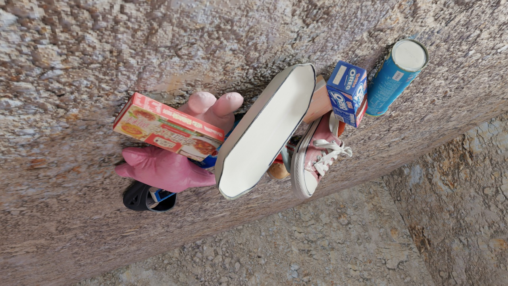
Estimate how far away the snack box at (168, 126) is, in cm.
55.9
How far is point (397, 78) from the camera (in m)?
0.727
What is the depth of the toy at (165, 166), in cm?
70.5
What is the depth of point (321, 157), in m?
0.771
